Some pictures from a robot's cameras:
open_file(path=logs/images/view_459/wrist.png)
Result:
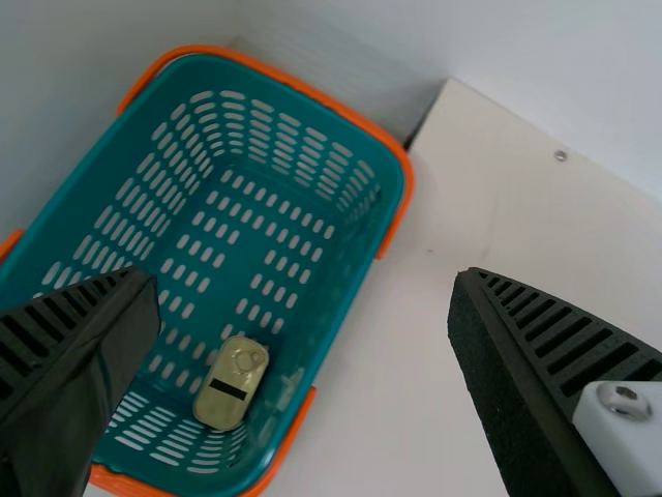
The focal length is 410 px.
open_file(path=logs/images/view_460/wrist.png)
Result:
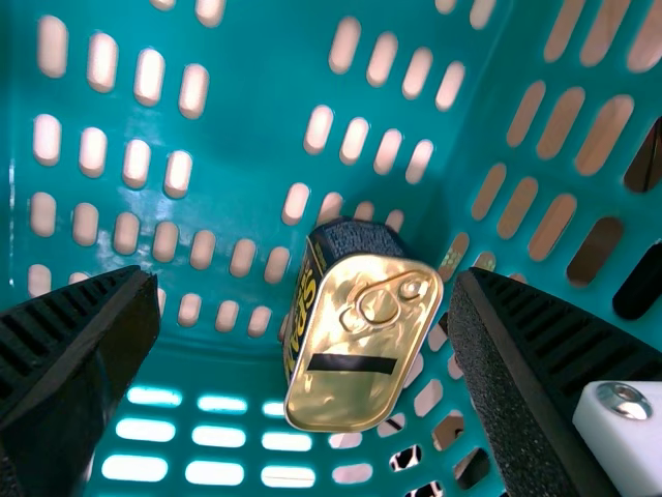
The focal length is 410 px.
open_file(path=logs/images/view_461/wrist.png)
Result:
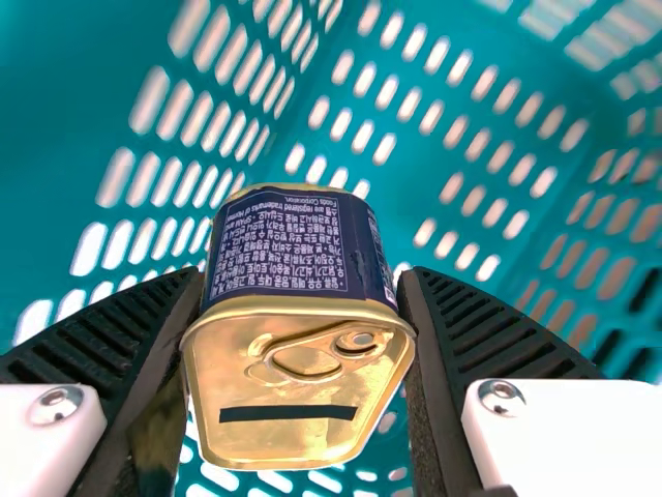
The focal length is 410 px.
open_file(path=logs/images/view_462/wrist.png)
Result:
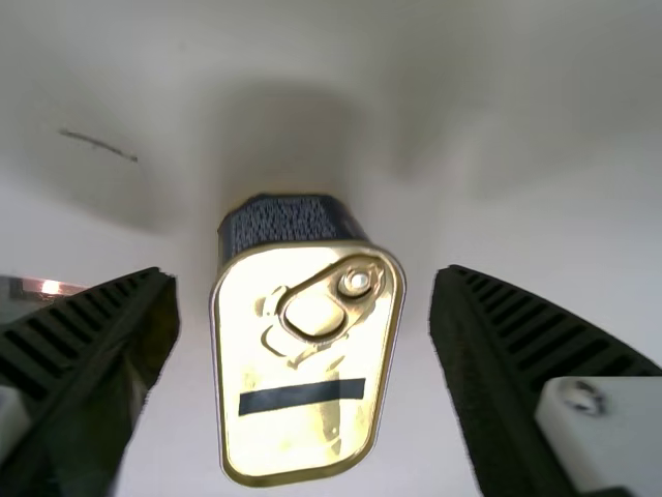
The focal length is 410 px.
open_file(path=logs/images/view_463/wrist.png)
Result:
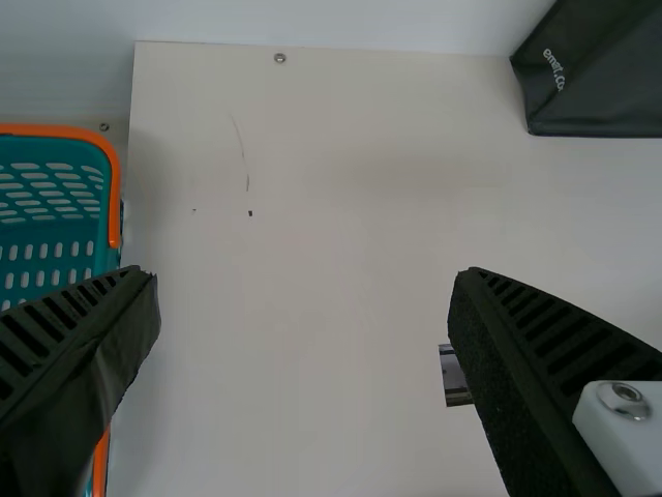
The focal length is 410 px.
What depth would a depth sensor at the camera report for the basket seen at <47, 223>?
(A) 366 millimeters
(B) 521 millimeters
(B)
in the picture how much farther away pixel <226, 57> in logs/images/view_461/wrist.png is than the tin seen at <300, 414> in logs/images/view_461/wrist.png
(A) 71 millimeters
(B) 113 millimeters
(A)
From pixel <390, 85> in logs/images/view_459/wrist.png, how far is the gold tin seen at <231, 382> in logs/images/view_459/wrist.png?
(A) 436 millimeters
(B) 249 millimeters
(A)
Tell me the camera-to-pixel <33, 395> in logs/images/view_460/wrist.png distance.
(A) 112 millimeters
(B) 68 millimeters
(B)
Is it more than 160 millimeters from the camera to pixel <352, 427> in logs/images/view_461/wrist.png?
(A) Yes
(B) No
(B)
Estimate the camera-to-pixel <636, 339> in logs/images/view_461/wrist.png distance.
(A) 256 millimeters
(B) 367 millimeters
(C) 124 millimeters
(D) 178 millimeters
(D)
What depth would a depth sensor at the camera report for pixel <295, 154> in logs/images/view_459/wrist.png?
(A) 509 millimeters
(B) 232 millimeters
(A)
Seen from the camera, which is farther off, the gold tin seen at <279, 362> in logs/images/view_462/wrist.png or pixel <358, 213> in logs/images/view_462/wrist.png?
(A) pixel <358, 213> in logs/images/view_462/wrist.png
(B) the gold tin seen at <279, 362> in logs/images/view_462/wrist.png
(A)
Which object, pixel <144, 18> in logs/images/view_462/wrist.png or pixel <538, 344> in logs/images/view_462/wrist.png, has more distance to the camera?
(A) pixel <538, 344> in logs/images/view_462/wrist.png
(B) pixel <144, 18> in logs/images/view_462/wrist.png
(B)
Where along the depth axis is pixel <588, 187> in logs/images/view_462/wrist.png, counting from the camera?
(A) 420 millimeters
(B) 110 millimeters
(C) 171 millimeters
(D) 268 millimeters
(C)
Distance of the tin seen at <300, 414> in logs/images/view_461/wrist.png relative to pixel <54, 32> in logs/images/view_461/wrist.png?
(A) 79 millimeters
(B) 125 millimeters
(B)
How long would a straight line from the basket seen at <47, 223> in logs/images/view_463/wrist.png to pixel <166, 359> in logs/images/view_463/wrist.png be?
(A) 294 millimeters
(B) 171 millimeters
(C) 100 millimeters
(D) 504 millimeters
(A)
